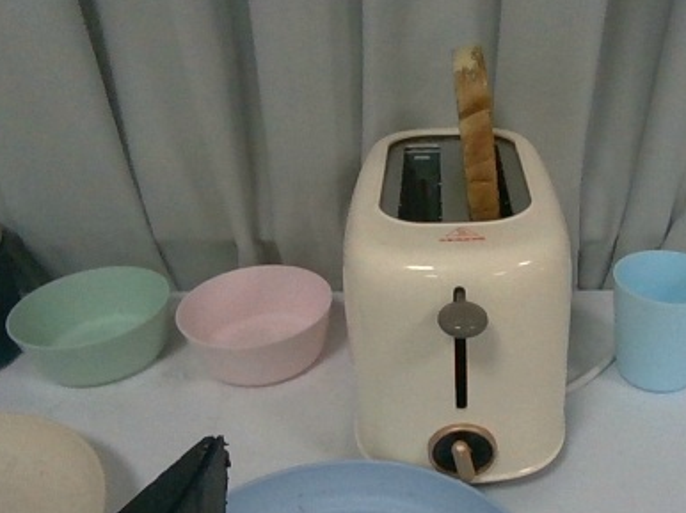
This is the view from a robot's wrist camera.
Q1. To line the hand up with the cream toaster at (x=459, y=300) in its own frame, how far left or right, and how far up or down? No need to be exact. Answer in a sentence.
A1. The sideways and vertical offset from the gripper's axis to the cream toaster at (x=459, y=300) is 1 centimeter right and 12 centimeters down.

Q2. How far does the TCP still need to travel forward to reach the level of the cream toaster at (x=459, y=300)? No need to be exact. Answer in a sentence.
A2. Along the tool axis, the cream toaster at (x=459, y=300) sits beyond the tool tip by 23 centimeters.

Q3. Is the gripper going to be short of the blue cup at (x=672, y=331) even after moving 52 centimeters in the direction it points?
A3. no

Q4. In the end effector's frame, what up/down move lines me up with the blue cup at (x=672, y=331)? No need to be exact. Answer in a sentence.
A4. The up/down offset of the blue cup at (x=672, y=331) from the tool axis, in the gripper's frame, is 20 centimeters down.

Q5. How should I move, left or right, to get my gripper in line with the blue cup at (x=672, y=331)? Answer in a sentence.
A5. To grasp the blue cup at (x=672, y=331), the jaws have to slide right.

